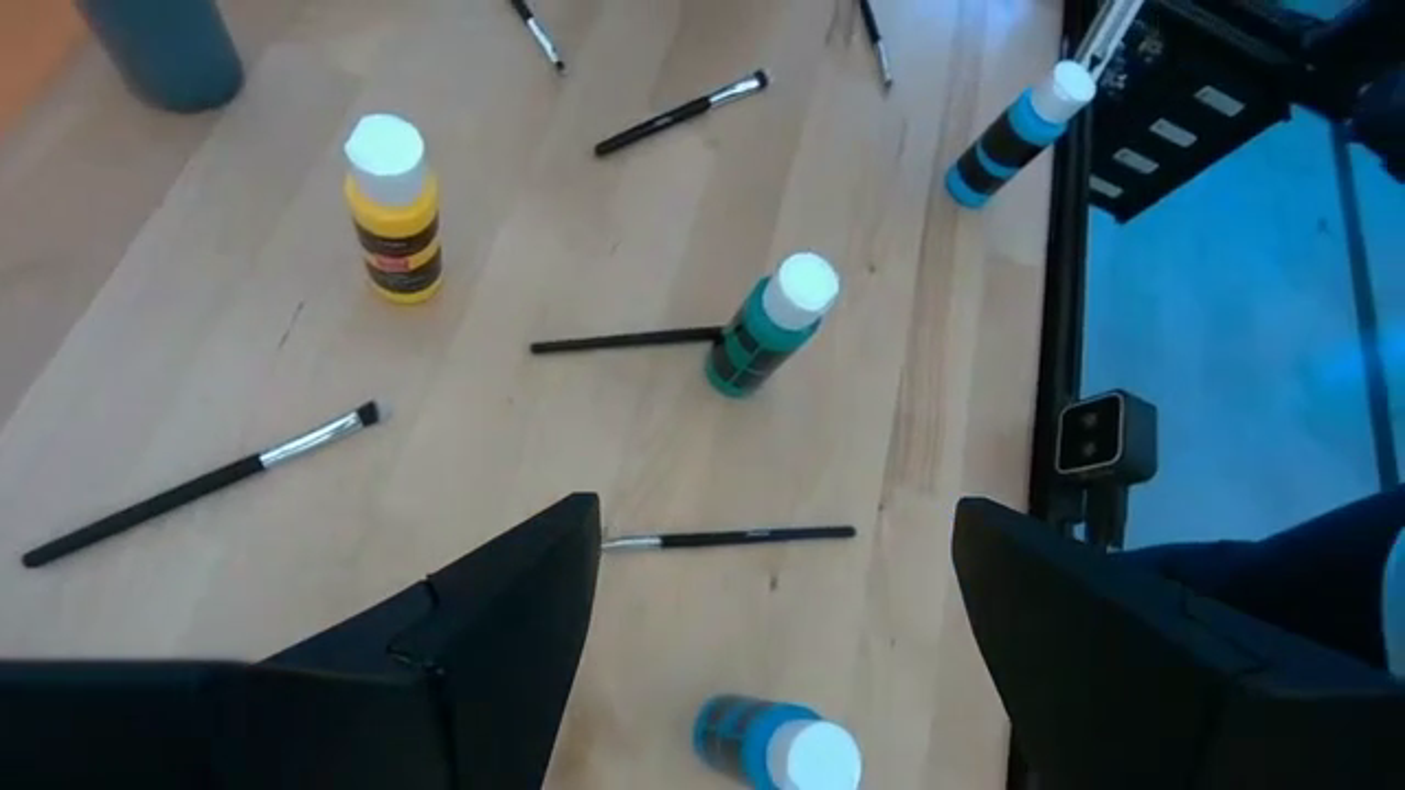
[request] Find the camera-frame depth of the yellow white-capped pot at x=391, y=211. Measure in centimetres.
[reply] Seen from the camera, the yellow white-capped pot at x=391, y=211 lies at a depth of 27.1 centimetres.
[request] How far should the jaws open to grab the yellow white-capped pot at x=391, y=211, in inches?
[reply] A gripper closing on the yellow white-capped pot at x=391, y=211 needs an opening of about 1.3 inches.
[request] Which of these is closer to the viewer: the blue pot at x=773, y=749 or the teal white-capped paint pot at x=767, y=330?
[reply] Between the blue pot at x=773, y=749 and the teal white-capped paint pot at x=767, y=330, the one that comes first in depth is the blue pot.
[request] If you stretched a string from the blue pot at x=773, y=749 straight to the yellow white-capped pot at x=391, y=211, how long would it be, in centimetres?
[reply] As the crow flies, the blue pot at x=773, y=749 to the yellow white-capped pot at x=391, y=211 is 24.2 centimetres.
